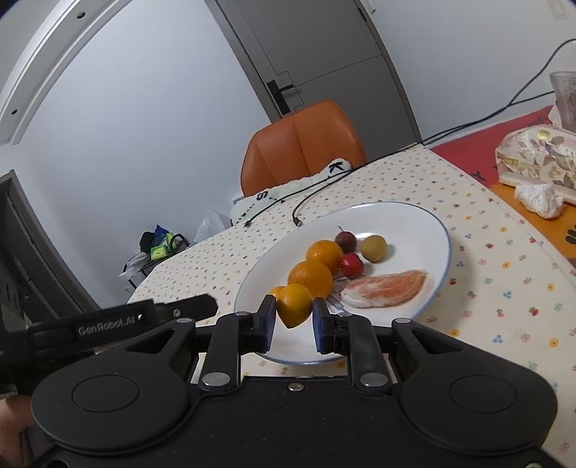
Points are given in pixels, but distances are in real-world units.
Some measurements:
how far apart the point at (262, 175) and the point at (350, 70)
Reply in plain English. The 3D distance between the point at (262, 175) and the point at (350, 70) comes to 104.5 cm.
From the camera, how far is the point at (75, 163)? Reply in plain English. The point at (75, 163) is at a depth of 165.4 cm.
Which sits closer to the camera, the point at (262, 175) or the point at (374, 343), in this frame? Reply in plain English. Looking at the point at (262, 175) and the point at (374, 343), what sits nearer the lens is the point at (374, 343).
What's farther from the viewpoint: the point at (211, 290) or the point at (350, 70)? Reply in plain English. From the camera's viewpoint, the farther of the point at (211, 290) and the point at (350, 70) is the point at (350, 70).
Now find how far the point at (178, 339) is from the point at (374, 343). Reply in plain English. As the crow flies, the point at (374, 343) to the point at (178, 339) is 6.1 cm.
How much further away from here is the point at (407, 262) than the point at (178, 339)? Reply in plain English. The extra depth of the point at (407, 262) over the point at (178, 339) is 15.5 cm.
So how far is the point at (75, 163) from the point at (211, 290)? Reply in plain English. A straight line from the point at (75, 163) to the point at (211, 290) would be 228.9 cm long.
